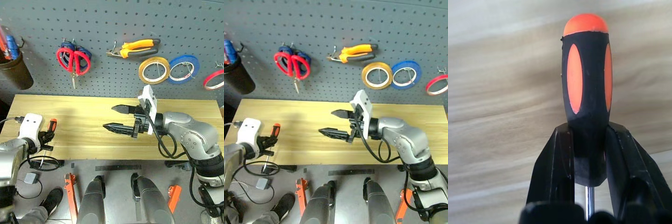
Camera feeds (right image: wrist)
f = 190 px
the screwdriver located at (588, 98) vs point (544, 32) farther ... Point (544, 32)
point (536, 83) camera depth ... 15.8 cm
point (485, 32) camera range ... 16.8 cm
lens-to-point (592, 119) distance ... 8.4 cm
point (496, 126) vs point (605, 83) nearer ... Point (605, 83)
